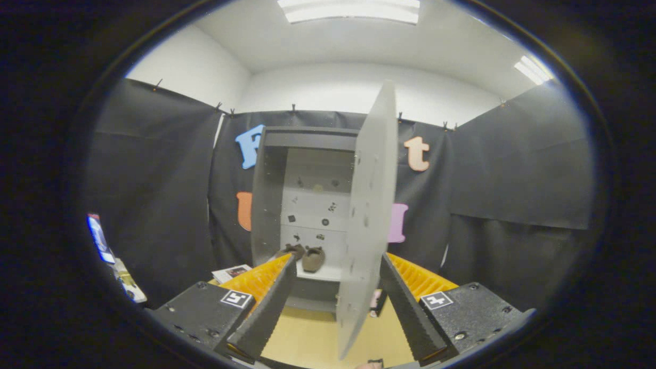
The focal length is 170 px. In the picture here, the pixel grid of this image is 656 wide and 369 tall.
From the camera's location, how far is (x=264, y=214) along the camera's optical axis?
66.8 cm

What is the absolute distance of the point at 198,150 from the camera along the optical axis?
95.4 centimetres

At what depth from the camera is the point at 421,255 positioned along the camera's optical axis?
0.965 metres

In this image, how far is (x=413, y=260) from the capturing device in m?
0.976

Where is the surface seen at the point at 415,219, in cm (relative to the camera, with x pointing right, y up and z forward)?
(57.7, -26.6, 100.3)

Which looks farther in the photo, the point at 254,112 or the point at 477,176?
the point at 254,112

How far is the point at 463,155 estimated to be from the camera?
855mm

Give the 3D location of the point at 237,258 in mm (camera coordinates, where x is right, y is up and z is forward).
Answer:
(-718, -654, 1091)

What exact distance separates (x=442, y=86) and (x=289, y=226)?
1.994 m

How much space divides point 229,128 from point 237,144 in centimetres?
20.1

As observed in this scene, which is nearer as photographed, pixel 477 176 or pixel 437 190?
pixel 477 176

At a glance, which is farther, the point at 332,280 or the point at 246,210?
the point at 246,210

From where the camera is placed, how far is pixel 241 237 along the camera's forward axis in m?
1.098

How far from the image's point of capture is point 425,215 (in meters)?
0.995

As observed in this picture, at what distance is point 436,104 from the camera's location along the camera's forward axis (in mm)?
1157

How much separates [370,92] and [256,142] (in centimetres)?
107.6

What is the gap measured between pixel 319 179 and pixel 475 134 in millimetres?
1018
